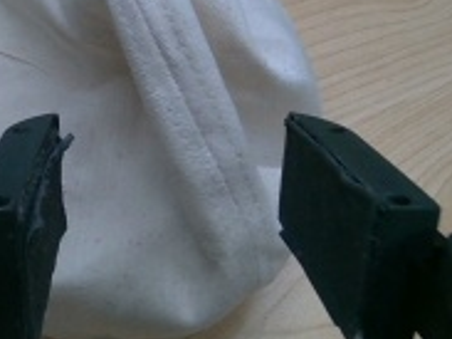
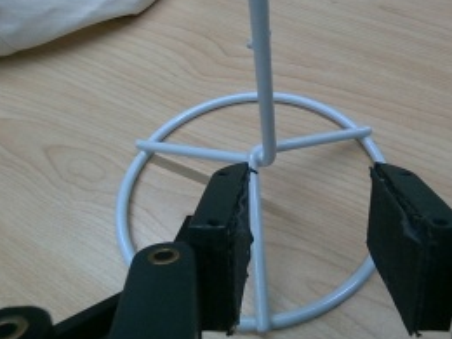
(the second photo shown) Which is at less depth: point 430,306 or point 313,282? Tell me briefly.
Should be point 430,306.

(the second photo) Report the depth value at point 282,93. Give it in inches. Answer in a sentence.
Its depth is about 8.8 in.

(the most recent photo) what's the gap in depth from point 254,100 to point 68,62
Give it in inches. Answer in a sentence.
Point 68,62 sits 2.1 in further back.

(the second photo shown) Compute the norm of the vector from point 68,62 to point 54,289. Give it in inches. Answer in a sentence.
My estimate is 6.6 in.

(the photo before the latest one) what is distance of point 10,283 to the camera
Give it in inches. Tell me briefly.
Approximately 2.8 in.

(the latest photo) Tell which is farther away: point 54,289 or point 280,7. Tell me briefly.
Point 280,7, by depth.

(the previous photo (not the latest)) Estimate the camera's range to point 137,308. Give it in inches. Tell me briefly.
5.7 in from the camera.

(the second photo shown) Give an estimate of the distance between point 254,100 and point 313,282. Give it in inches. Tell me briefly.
Best guess: 4.5 in.

